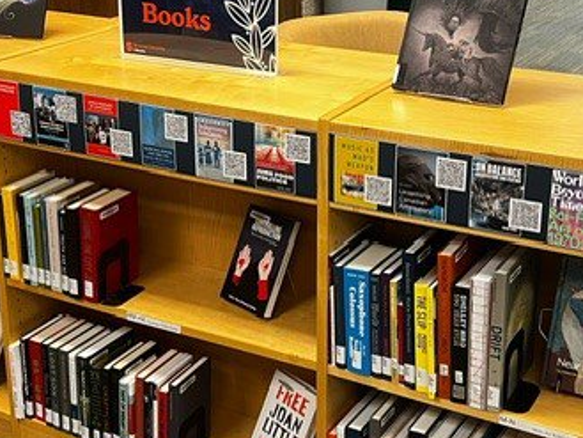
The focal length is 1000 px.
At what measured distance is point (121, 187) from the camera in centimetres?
258

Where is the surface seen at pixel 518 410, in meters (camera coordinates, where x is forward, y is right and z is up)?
(1.91, 0.43, -0.36)

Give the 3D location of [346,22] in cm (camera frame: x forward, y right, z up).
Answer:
(292, 16, 58)

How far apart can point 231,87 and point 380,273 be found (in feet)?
1.71

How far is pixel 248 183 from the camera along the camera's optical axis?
2.04 m

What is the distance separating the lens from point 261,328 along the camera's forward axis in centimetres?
225

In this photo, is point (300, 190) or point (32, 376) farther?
point (32, 376)

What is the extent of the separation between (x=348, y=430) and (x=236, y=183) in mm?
562

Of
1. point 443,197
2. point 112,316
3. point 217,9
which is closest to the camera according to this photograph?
point 443,197

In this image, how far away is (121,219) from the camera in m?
2.38

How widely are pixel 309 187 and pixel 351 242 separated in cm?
17

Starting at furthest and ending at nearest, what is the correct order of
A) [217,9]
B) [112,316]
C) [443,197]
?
[112,316] > [217,9] > [443,197]

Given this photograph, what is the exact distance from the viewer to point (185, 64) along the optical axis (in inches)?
89.4

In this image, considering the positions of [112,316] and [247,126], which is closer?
[247,126]

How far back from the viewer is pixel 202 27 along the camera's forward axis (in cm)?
222

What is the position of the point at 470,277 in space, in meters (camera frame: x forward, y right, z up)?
(1.86, 0.33, -0.11)

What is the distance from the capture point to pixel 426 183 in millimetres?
1826

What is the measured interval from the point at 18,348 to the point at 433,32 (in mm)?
1301

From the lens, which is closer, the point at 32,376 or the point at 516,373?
the point at 516,373

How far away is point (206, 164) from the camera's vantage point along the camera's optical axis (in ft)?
6.81

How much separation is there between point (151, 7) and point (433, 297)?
3.07ft

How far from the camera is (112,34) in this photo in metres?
2.62

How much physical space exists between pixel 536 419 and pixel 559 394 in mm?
101
